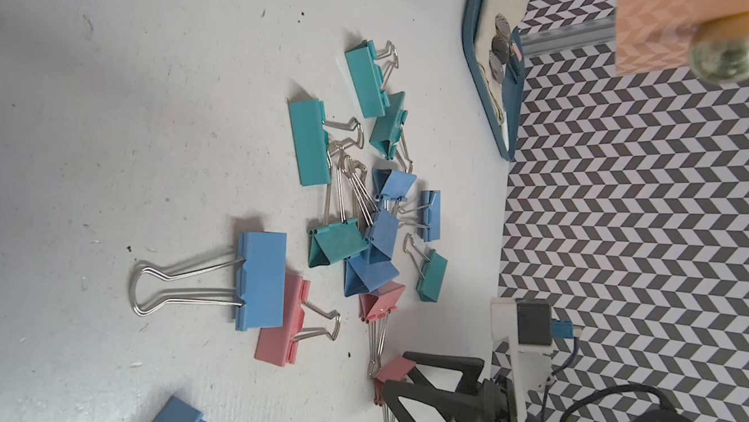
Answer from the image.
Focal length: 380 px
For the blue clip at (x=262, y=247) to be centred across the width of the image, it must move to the right.
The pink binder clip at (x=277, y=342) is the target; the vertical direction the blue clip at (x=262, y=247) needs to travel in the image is down.
